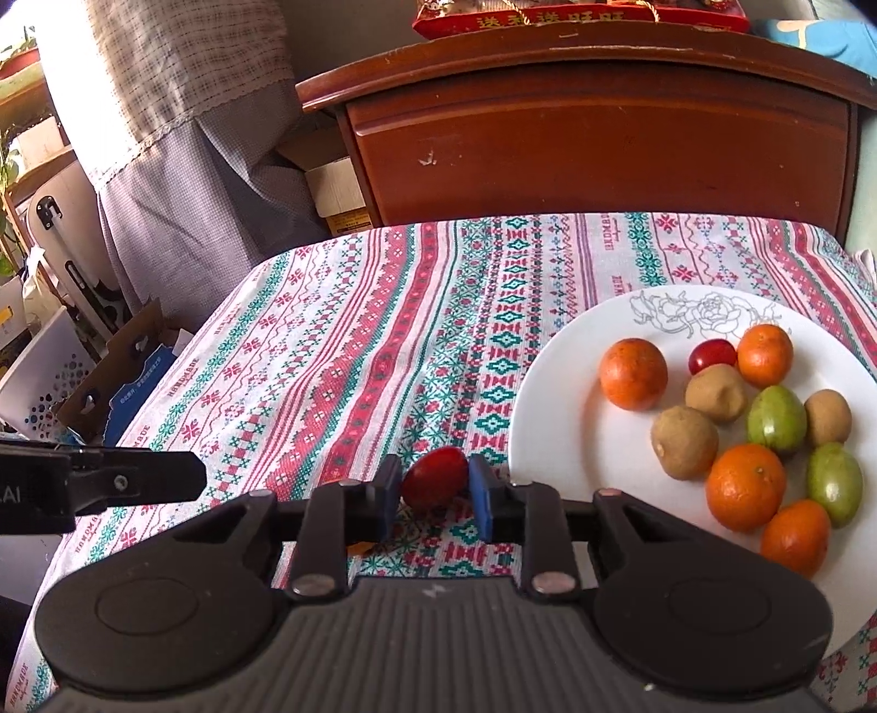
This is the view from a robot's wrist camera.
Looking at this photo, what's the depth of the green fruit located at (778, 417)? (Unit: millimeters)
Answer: 115 millimeters
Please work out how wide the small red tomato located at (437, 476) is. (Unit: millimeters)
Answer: 28 millimeters
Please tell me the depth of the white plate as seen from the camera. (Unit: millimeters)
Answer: 158 millimeters
